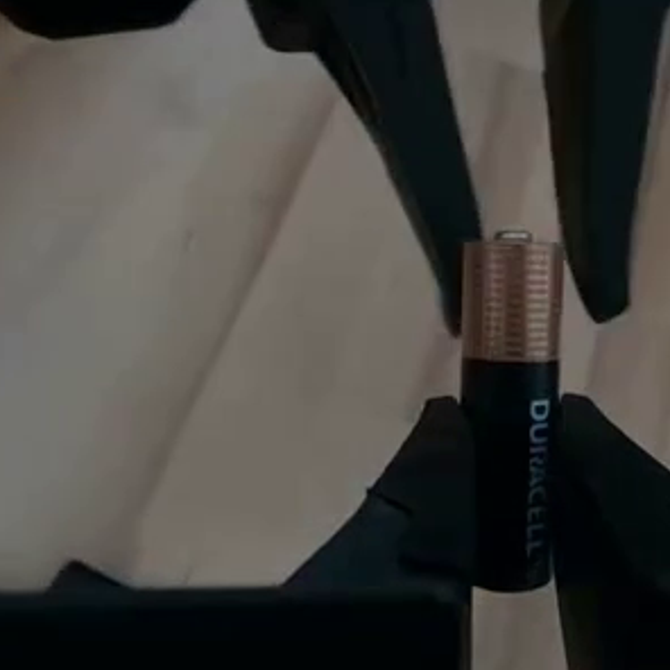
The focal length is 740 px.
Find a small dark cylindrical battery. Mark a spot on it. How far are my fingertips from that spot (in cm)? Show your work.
Where the fingertips would meet: pixel (500, 435), depth ≈ 10.9 cm
Small dark cylindrical battery: pixel (514, 263), depth ≈ 9.8 cm
Ahead = object depth − fingertip depth = 9.8 − 10.9 = -1.1 cm
Right of the fingertips ≈ 0.1 cm
Down from the fingertips ≈ -2.5 cm
Total distance = √(ahead² + right² + down²) = √((-1.1)² + 0.1² + (-2.5)²) = 2.7 cm
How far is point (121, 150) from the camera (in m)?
0.302
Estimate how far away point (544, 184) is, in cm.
33.2
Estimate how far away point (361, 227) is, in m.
0.303
